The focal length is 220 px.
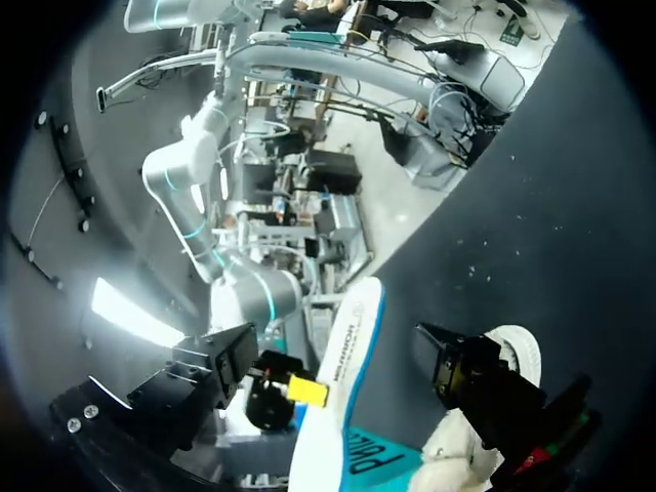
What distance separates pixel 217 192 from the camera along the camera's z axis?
5107mm

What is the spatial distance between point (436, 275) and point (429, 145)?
2.586 feet

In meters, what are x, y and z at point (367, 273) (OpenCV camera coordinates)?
(0.310, 0.198, 2.013)

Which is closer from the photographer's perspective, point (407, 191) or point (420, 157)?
point (420, 157)

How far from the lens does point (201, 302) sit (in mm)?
4602

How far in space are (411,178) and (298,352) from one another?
4.191 ft

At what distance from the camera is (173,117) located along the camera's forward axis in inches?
99.22

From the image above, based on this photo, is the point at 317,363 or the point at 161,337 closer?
the point at 317,363

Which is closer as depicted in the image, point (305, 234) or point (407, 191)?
point (407, 191)

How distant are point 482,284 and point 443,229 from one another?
3.81 inches

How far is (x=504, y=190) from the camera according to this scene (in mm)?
173

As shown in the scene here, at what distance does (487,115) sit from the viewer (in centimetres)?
62.9

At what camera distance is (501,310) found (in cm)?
17.5

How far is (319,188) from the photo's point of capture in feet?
7.160

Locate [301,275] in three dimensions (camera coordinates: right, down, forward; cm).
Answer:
(-50.9, 36.4, 337.2)

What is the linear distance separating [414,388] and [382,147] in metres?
1.909

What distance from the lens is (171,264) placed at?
10.854 feet
